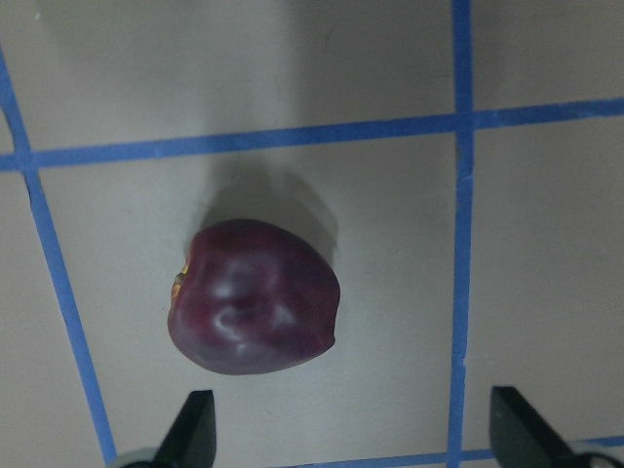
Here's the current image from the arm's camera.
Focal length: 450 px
> Left or right: which way must the jaws travel to line up with the red apple near (x=256, y=294)? Answer in a sentence.
The lateral correction needed for the red apple near (x=256, y=294) is to the left.
> would 1.1 inches of forward travel leave the gripper short of the red apple near (x=256, y=294)
(yes/no)
yes
> Compute the up-down displacement of the red apple near (x=256, y=294) from the gripper's pointing axis in the gripper's frame. Answer in a sentence.
In the wrist camera image, the vertical offset of the red apple near (x=256, y=294) from the gripper's pointing line is 0.9 inches up.
